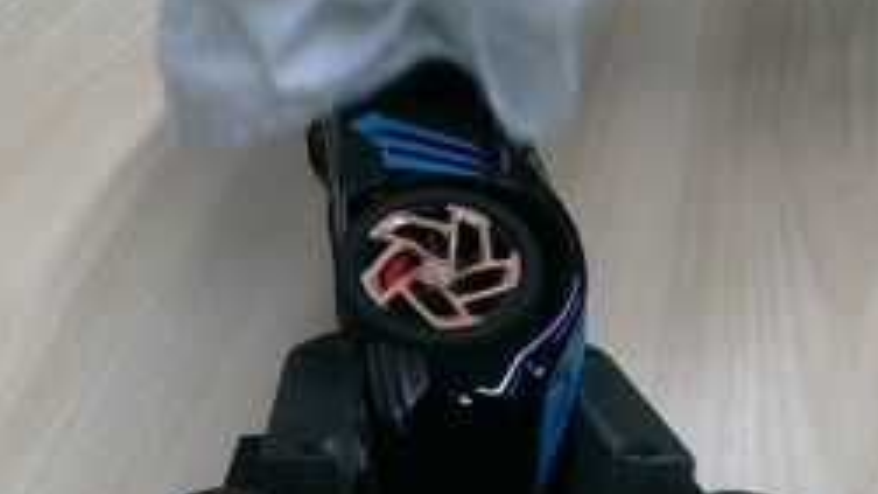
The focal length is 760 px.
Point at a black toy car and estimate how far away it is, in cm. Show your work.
Pixel: (459, 264)
Edge pixels: (361, 384), (583, 350)
Apparent size = √((583 − 361)² + (384 − 350)²) = 225 px
Physical size ≈ 2.4 cm
Distance from the camera = focal length × physical size ÷ apparent size = 760 × 2.4 ÷ 225 = 8.1 cm
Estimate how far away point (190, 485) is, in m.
0.134
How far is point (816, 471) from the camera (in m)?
0.137
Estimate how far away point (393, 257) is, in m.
0.083
